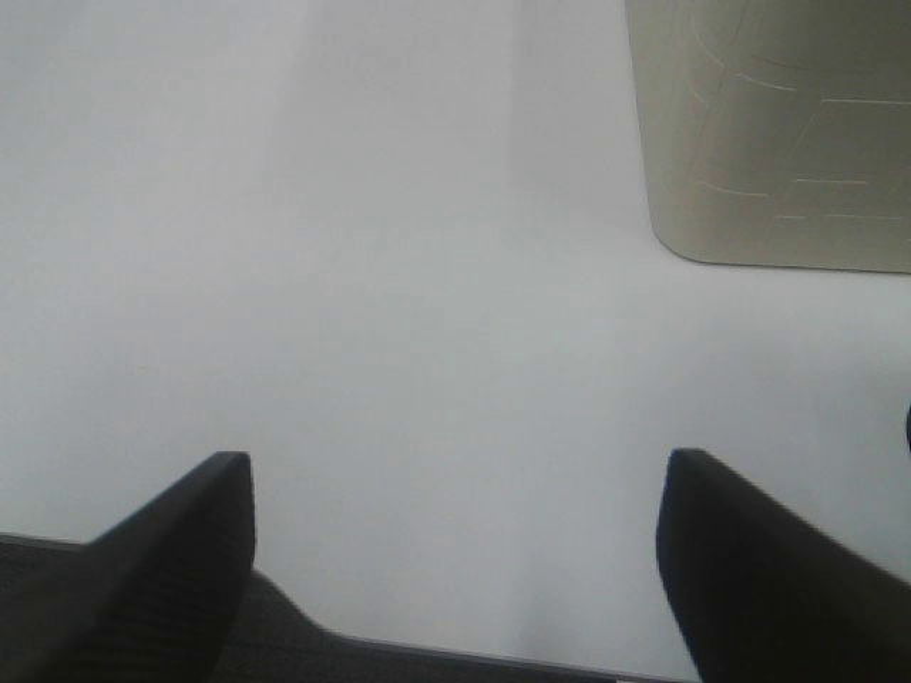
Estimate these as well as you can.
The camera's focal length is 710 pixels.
The beige box @ 777,127 sits 287 millimeters from the gripper's fingertips.
